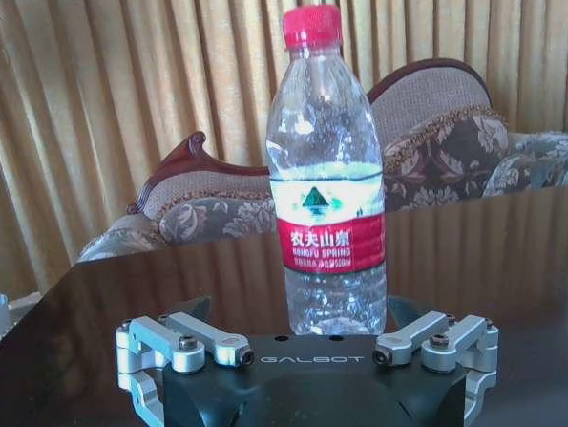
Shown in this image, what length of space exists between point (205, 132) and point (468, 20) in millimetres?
1670

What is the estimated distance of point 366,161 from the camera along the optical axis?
0.214m

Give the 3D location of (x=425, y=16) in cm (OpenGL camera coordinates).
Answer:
(81.6, 113.7, -216.9)

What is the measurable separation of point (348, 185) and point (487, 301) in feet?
0.562

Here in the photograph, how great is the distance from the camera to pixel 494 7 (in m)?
2.236

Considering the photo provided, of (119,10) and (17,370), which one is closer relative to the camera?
(17,370)

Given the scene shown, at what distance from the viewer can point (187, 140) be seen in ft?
5.208

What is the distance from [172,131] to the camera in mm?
2064

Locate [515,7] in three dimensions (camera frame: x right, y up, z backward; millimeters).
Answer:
(1359, 1215, -2212)

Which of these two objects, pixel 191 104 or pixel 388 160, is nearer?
pixel 388 160

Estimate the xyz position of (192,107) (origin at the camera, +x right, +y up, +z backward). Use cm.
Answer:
(-50.6, 58.6, -207.5)

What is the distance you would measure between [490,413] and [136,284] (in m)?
0.334

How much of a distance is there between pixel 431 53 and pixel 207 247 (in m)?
2.218

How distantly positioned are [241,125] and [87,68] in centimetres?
84.3

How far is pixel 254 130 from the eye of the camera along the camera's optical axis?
2.149 meters

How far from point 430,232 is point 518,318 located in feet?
0.579

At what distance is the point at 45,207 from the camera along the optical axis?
205.9cm

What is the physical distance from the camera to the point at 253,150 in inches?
85.40

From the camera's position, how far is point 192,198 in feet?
4.618

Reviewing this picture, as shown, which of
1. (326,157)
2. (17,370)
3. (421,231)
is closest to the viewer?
(326,157)

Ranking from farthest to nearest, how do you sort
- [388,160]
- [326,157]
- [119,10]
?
1. [119,10]
2. [388,160]
3. [326,157]

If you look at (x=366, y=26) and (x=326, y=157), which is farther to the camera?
(x=366, y=26)

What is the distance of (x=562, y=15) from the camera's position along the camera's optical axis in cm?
227.9
